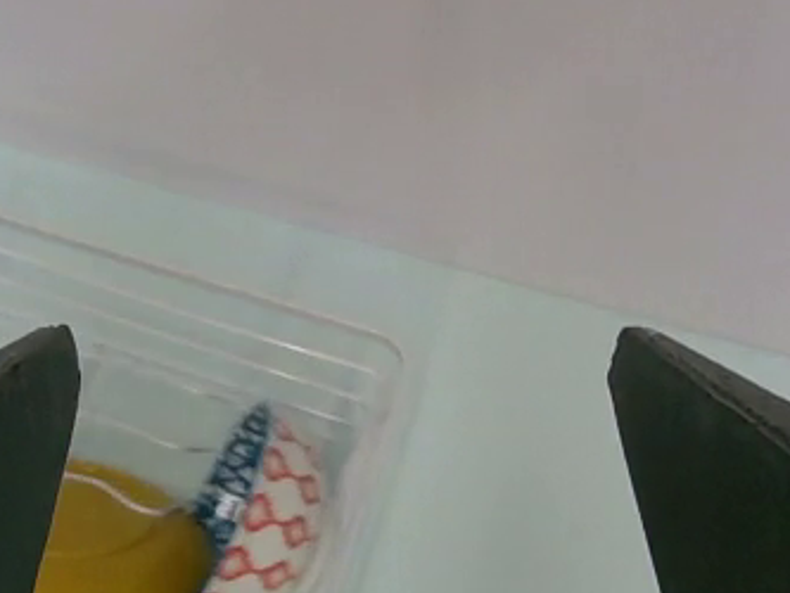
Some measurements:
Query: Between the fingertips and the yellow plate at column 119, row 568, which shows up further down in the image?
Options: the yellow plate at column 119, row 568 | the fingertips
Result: the yellow plate at column 119, row 568
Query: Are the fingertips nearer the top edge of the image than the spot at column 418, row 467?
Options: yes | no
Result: yes
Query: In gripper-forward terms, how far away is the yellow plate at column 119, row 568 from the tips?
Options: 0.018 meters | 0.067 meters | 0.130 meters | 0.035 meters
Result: 0.067 meters
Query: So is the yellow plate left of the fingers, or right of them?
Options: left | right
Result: left
